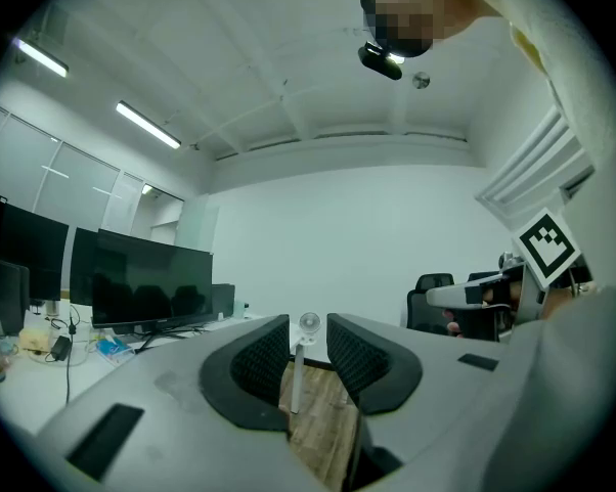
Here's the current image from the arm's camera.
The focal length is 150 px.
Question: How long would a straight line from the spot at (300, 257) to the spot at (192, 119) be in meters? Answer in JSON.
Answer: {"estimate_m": 3.17}

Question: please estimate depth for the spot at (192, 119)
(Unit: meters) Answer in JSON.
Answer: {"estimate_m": 1.90}

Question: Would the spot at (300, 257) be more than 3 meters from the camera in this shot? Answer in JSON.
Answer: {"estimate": false}

